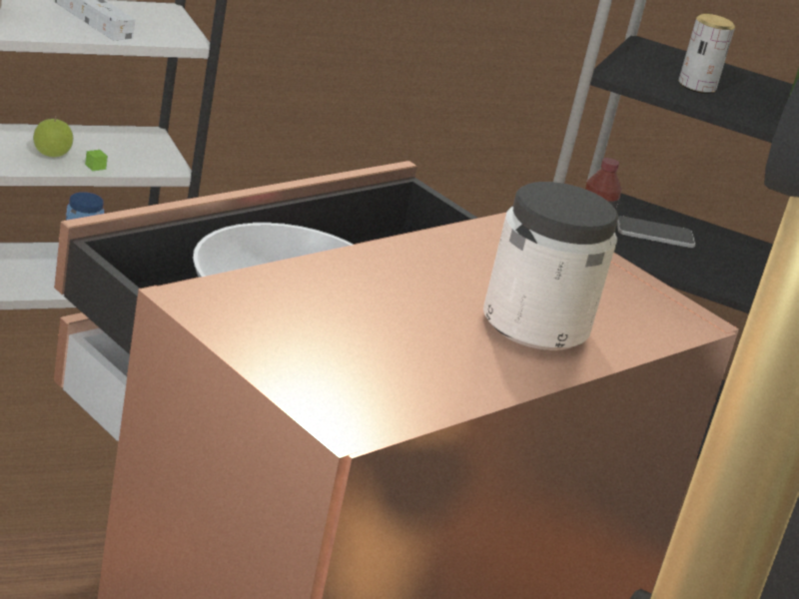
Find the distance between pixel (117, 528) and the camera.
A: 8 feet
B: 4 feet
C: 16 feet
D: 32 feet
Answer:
B
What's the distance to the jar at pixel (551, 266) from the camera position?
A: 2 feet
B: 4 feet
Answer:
B
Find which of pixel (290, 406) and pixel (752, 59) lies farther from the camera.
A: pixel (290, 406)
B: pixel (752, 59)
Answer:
B
